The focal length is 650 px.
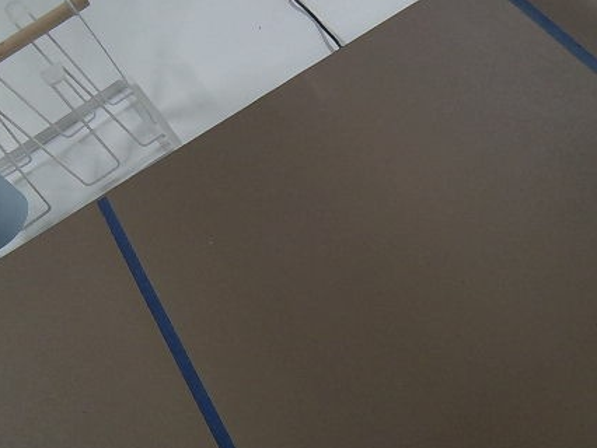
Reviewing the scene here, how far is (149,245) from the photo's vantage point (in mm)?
539

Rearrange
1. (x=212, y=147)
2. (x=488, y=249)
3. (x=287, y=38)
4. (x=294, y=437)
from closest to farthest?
(x=294, y=437)
(x=488, y=249)
(x=212, y=147)
(x=287, y=38)

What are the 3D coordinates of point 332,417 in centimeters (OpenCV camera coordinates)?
(2.4, 13.3, 44.2)

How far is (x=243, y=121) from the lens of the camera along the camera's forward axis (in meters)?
0.580

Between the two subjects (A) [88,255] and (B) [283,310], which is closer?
(B) [283,310]

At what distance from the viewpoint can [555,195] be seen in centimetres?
48.3

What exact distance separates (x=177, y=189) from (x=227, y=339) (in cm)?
14.6

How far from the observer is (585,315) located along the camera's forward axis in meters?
0.438

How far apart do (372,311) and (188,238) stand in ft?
0.542

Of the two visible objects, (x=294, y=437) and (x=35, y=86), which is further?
(x=35, y=86)

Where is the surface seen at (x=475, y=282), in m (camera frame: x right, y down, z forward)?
(0.127, 0.042, 0.465)

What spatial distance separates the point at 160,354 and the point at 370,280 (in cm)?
16.8

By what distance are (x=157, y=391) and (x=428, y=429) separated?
19.8 centimetres

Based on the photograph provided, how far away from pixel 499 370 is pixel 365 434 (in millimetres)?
100

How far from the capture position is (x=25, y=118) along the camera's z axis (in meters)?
0.754

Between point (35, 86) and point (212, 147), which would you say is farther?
point (35, 86)

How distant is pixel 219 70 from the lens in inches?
29.61

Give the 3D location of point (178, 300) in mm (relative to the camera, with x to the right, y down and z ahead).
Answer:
(-94, 60, 510)

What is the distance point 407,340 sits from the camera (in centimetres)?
45.6

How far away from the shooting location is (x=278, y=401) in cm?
45.6

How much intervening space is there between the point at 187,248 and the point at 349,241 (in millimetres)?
133

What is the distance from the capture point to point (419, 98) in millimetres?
550

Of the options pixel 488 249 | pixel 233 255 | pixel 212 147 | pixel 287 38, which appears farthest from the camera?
pixel 287 38
